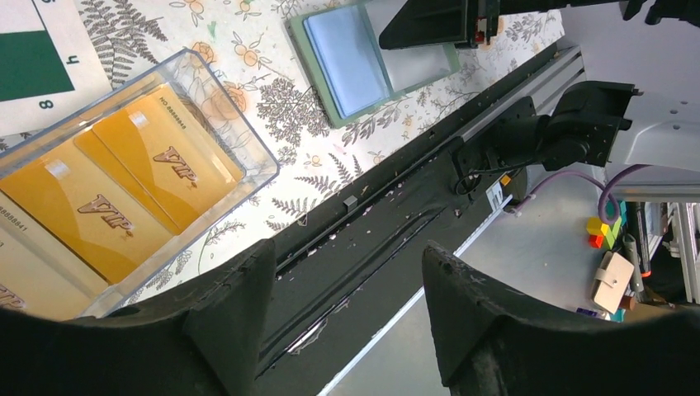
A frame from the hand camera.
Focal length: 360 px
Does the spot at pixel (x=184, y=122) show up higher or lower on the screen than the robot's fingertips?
higher
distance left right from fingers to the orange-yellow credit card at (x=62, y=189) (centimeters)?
17.3 to the left
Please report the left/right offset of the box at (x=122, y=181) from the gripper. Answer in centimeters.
14.7 to the left
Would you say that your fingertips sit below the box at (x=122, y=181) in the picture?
yes
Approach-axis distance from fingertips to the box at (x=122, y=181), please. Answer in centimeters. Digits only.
7.5
